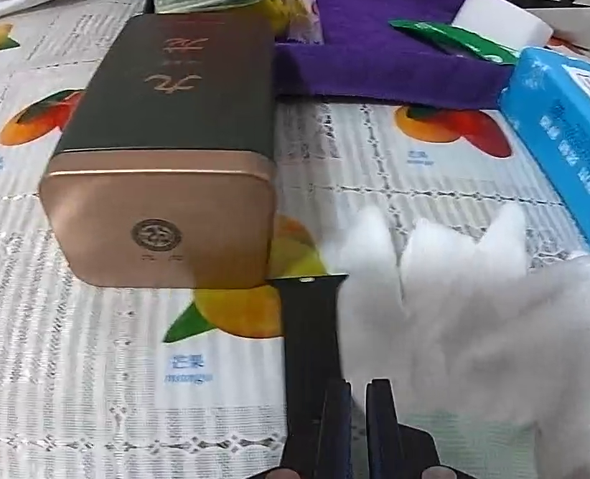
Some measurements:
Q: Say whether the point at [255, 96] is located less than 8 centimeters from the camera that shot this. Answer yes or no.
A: no
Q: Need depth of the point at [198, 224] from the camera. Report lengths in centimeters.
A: 14.6 centimeters.
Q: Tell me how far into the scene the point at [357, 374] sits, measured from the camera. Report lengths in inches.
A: It's about 6.0 inches away.
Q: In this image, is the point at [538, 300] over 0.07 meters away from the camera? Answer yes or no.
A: yes
